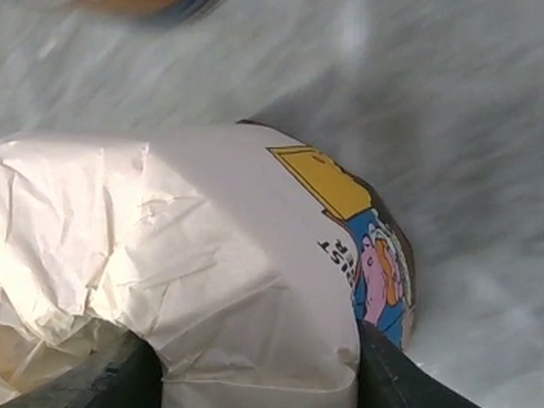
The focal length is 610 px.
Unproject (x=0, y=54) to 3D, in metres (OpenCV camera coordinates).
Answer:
(-0.118, -0.065, 0.268)

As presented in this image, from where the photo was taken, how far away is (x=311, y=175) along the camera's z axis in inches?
6.14

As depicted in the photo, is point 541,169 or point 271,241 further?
point 541,169

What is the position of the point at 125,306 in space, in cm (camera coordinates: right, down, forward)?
(-2.8, 1.9, 11.4)

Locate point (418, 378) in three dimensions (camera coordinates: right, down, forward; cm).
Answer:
(2.5, 3.0, 10.0)

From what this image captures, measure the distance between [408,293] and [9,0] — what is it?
0.206 m

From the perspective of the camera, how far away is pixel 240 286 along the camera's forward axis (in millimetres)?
111

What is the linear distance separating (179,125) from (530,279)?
14.1cm

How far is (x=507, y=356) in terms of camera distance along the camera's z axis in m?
0.202

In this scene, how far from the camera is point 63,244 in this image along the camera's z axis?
123mm

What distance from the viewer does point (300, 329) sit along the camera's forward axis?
11.1cm

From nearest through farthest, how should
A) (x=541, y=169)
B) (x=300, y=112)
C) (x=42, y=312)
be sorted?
(x=42, y=312) → (x=541, y=169) → (x=300, y=112)

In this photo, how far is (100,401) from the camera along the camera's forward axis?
91 millimetres

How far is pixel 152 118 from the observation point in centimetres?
24.4

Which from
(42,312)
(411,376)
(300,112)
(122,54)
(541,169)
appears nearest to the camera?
(411,376)

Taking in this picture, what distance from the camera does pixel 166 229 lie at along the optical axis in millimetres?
115

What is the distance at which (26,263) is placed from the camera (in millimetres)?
124

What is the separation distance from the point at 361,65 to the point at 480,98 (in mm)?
41

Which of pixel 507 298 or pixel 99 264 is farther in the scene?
pixel 507 298

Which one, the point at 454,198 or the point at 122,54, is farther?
the point at 122,54

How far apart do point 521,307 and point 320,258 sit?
10.7 centimetres

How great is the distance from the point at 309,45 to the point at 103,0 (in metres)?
0.071

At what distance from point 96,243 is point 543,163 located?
0.143 m
